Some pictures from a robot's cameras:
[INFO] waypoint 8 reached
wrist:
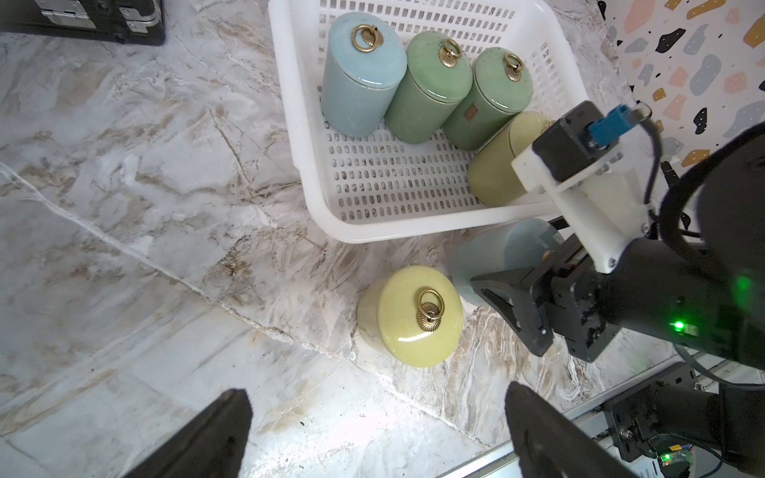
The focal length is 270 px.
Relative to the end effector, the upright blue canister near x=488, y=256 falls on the right.
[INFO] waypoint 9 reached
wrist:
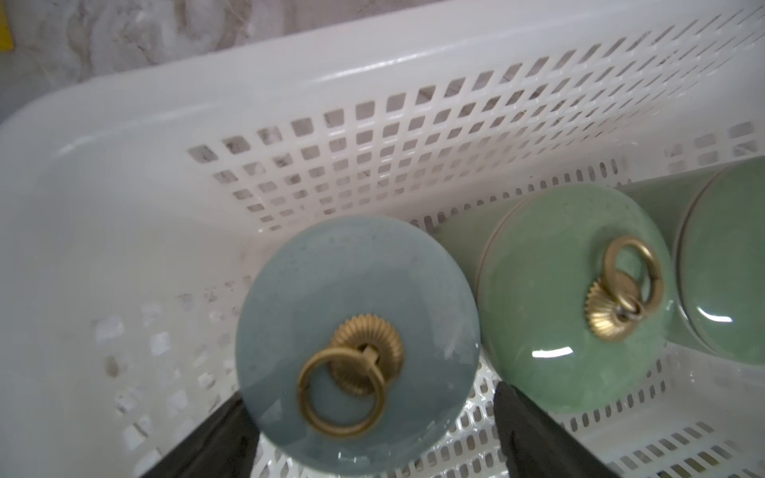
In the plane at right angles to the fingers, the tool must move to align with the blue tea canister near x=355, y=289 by 0.6 cm left and 4.4 cm up.
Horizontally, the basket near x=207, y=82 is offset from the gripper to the left.
